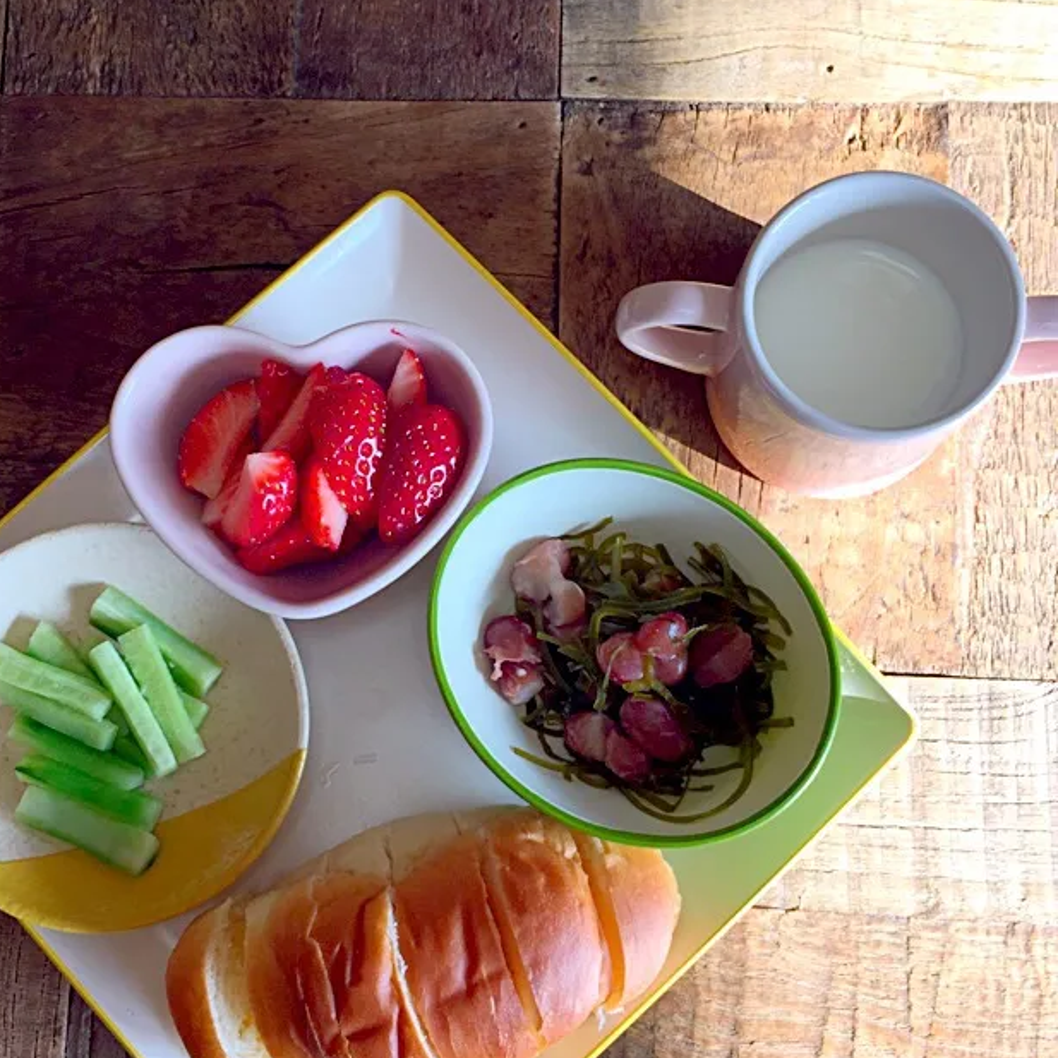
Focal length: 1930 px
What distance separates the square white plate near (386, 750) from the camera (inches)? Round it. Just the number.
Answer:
25
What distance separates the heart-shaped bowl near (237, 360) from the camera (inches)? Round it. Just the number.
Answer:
24
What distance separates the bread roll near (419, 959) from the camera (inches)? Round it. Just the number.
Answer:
23
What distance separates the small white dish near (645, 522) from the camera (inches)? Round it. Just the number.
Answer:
24
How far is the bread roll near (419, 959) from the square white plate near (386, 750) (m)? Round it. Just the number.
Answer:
0.08
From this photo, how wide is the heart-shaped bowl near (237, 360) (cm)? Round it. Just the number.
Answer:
12
